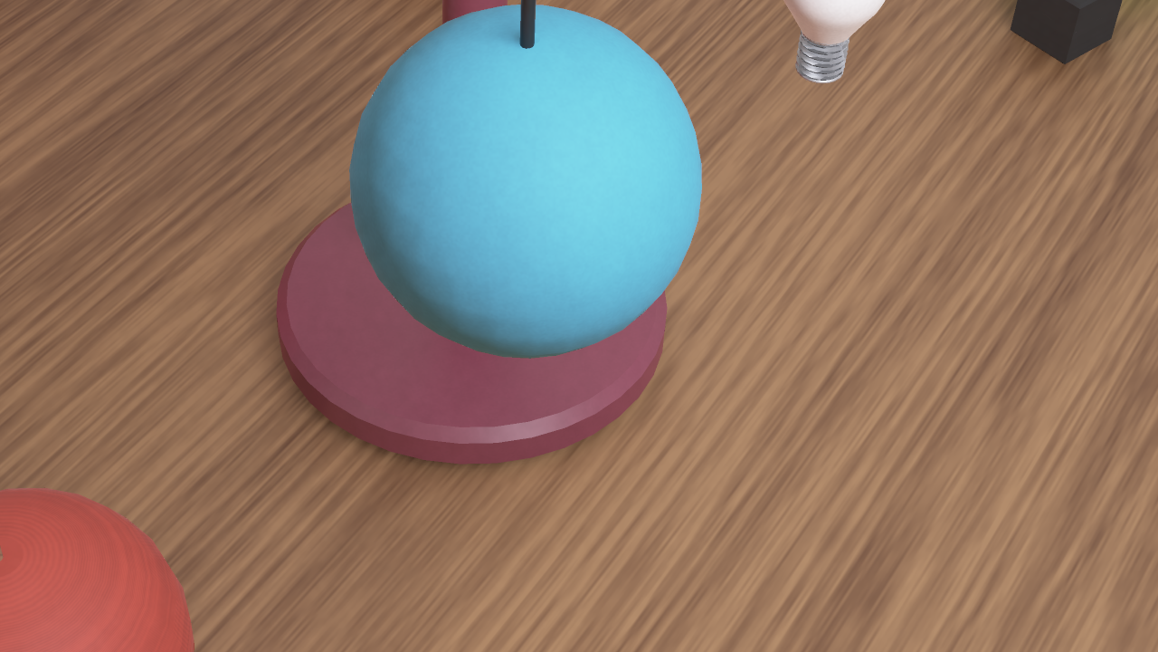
The camera depth at the point at (86,349) is 535 mm.
The picture puts the ball at (526,182) at a depth of 333 mm.
In the real scene, the ball at (526,182) and the point at (86,349) are separated by 242 mm, point to point.
The distance from the point at (28,611) to the point at (695,241) is 253 mm.
The point at (28,611) lies at roughly 391 mm from the camera.
